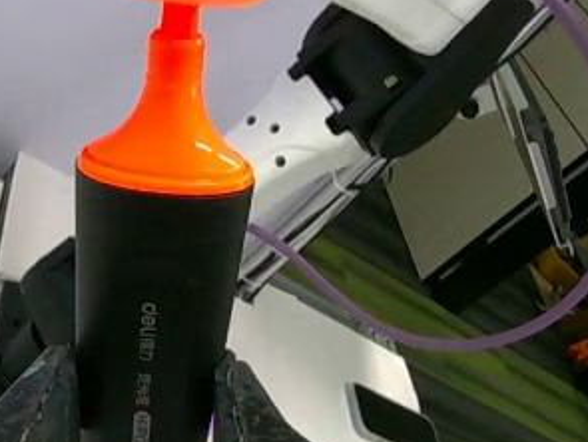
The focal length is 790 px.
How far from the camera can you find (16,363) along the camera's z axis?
0.577m

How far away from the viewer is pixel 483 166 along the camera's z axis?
363.1 cm

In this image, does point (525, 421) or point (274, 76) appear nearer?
point (274, 76)

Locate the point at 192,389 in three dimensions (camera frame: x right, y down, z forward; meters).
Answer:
(-0.018, 0.029, 0.134)

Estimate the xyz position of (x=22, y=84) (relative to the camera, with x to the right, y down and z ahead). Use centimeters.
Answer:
(-27.1, -13.8, 76.8)

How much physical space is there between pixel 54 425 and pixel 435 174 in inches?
148.78

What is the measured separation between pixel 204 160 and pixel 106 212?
0.66 inches

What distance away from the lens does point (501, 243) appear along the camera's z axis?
356.5 cm

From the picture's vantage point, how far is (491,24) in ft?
1.492

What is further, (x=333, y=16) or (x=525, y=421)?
(x=525, y=421)

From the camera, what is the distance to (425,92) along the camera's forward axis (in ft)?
1.554

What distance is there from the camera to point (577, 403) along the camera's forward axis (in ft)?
13.009

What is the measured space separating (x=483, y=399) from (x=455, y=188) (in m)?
0.972

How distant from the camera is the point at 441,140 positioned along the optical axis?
3875 millimetres

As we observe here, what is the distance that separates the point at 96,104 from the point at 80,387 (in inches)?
27.45

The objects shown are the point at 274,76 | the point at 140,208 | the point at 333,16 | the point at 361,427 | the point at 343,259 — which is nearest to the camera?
the point at 140,208

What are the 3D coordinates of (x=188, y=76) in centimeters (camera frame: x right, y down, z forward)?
(-1.6, -2.1, 11.6)

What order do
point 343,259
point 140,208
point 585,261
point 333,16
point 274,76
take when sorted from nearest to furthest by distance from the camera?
point 140,208 → point 333,16 → point 274,76 → point 343,259 → point 585,261

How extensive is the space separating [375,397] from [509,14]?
615mm

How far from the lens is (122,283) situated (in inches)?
4.86

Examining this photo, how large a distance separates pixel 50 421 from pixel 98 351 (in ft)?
0.080

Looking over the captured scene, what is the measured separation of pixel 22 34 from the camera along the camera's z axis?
0.736 meters
